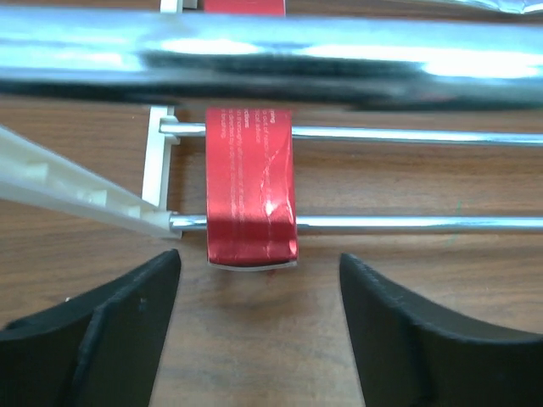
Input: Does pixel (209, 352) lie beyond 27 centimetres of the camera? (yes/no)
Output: No
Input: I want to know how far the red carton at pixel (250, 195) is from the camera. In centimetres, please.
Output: 14.5 centimetres
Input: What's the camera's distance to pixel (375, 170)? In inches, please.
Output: 9.0 inches
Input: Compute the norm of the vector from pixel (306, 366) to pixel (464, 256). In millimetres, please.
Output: 127 millimetres
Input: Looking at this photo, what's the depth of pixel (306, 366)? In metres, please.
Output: 0.205 metres
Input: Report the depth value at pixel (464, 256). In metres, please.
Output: 0.220 metres
